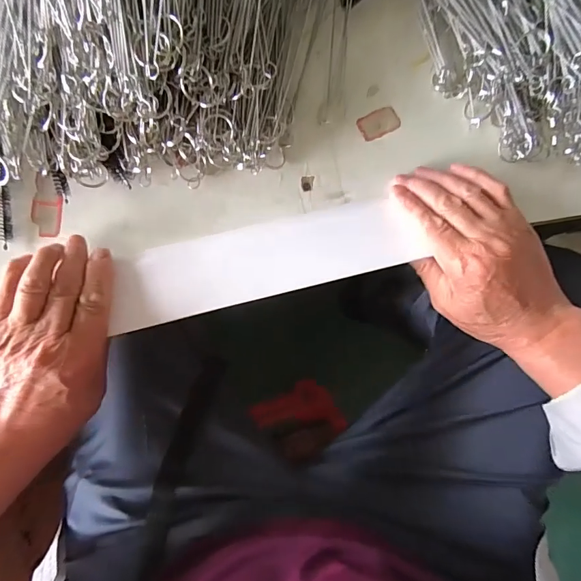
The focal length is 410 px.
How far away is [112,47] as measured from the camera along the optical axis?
0.268 meters

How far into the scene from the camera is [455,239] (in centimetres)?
30.3

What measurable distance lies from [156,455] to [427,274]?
31.5 centimetres

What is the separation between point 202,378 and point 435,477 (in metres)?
0.259

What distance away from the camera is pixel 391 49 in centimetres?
36.4

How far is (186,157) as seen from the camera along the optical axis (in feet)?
1.057

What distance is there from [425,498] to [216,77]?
407 mm

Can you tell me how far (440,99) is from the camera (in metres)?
0.364

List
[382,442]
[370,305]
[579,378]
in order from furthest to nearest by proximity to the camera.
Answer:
[370,305], [382,442], [579,378]

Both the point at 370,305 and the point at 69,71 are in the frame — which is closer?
the point at 69,71

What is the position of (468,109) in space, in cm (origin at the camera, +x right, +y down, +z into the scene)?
(15.4, -15.7, 36.3)

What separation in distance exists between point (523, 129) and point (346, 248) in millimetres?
181

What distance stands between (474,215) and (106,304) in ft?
0.916

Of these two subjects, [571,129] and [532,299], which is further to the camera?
[571,129]

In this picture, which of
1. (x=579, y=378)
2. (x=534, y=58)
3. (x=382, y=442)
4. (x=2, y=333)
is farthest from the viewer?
(x=382, y=442)

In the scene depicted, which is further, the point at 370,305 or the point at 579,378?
the point at 370,305

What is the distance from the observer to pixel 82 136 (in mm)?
291

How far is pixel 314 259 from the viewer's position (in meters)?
0.333

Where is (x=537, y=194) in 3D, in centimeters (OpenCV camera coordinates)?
(21.6, -8.4, 36.7)

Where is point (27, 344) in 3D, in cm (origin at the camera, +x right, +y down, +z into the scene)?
(-17.2, 3.5, 25.8)

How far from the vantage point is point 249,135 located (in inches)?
12.38

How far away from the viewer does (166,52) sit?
276 mm

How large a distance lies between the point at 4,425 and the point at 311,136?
1.024 feet
